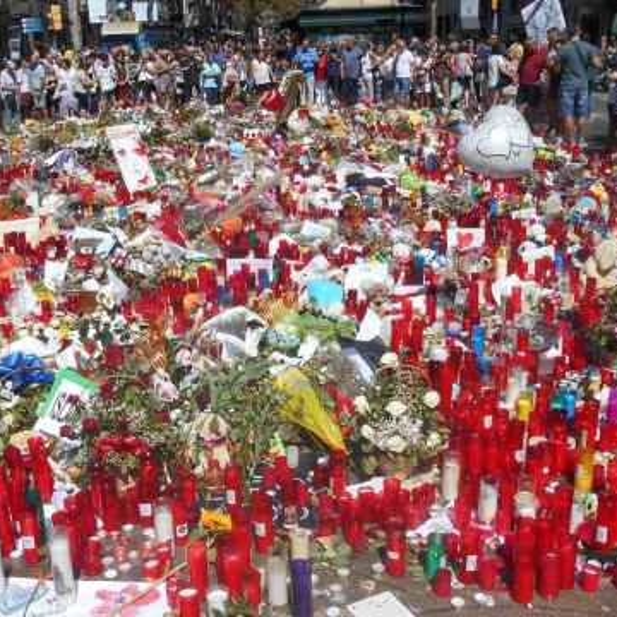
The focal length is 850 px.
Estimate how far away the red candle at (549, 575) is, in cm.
312.3
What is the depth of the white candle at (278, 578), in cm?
310.0
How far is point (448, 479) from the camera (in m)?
3.785
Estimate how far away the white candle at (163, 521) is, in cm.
352.7
